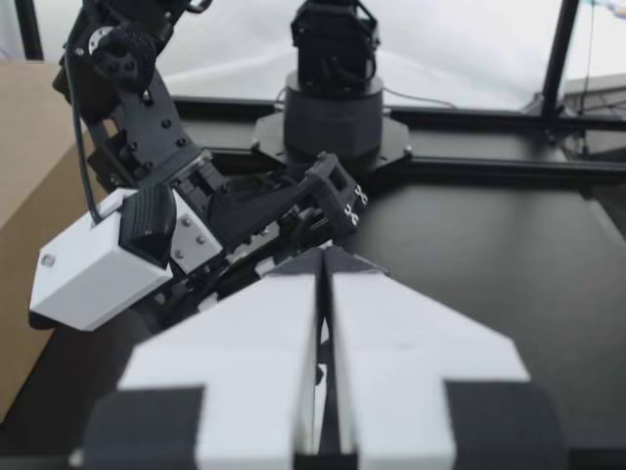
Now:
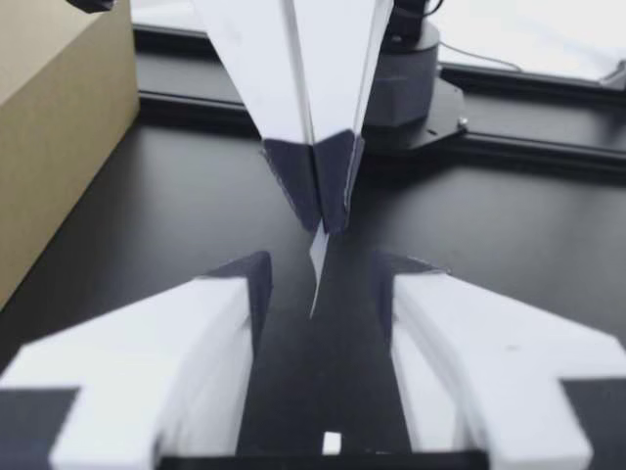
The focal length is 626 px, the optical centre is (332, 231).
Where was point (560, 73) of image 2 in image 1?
[489, 107]
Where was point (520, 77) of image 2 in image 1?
[456, 113]
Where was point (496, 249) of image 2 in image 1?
[440, 239]
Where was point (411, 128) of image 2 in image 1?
[368, 157]
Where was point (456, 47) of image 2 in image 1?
[398, 92]
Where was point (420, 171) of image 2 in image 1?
[378, 190]
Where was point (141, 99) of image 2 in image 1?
hidden
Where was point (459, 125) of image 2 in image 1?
[405, 152]
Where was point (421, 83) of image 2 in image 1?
[371, 122]
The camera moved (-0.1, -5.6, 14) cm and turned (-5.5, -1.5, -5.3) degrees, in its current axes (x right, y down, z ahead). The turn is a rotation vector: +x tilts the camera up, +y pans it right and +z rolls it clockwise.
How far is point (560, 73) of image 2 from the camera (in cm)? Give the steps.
Match in image 1: (489, 107)
Lens distortion: small
With the camera's turn undone = (489, 107) rotated by (5.5, 1.5, 5.3) degrees = (524, 59)
Shift in x = 524 - 560 = -36 px
Pixels from centre = 524 - 332 = 192 px
Depth = (focal length * move right - pixels from centre * move ahead) / shift = (626 * (-0.1) - 192 * 14) / (-36) = (-62.6 - 2688) / (-36) = -2750.6 / (-36) = 76.4 cm
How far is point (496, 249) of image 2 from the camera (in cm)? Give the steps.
Match in image 1: (440, 239)
Lens distortion: small
With the camera's turn undone = (440, 239) rotated by (5.5, 1.5, 5.3) degrees = (459, 190)
Shift in y = 190 - 249 = -59 px
Pixels from centre = 190 - 231 = -41 px
Depth = (focal length * move down - pixels from centre * move ahead) / shift = (626 * (-5.6) - (-41) * 14) / (-59) = (-3505.6 - (-574)) / (-59) = -2931.6 / (-59) = 49.7 cm
